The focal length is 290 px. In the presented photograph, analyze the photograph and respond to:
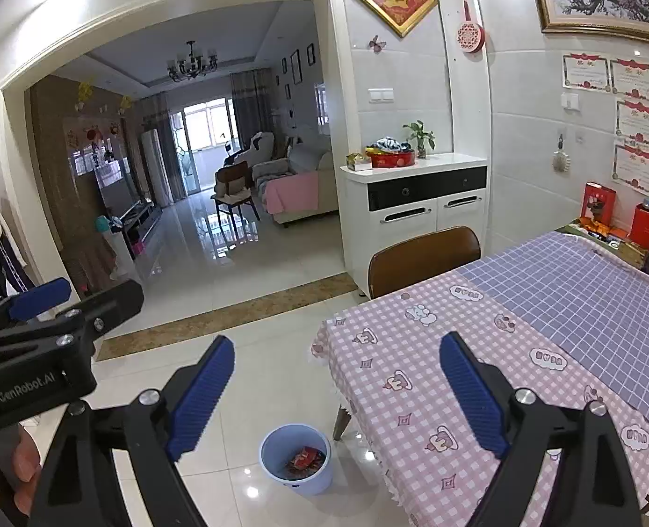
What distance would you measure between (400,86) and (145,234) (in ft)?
12.736

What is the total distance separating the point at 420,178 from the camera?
1437 millimetres

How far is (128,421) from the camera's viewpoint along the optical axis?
64 millimetres

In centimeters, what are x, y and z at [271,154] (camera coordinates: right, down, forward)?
(-106.6, -215.4, 539.2)

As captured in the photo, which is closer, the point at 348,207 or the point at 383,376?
the point at 383,376

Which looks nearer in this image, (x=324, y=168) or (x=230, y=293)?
(x=230, y=293)

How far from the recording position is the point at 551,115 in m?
0.991

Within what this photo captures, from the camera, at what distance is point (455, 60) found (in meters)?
1.420

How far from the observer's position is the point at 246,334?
1760 mm

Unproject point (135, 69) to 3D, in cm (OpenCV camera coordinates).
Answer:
(-288.0, -287.8, 289.6)

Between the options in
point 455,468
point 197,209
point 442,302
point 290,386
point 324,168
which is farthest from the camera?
point 197,209

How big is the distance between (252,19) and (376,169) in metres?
2.967

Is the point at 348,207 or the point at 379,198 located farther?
the point at 348,207

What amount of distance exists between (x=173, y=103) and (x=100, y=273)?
190.06 inches

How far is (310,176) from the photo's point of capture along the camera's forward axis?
299.0 centimetres

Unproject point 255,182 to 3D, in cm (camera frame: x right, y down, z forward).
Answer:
(-102.1, -118.6, 406.4)

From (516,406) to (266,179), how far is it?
13.511 ft

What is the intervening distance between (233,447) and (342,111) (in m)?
1.831

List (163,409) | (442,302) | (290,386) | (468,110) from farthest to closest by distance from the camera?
1. (468,110)
2. (290,386)
3. (442,302)
4. (163,409)

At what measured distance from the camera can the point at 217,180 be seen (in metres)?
3.199

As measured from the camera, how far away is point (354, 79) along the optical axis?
1.390 m

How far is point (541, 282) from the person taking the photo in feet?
2.229

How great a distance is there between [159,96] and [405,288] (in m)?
6.498
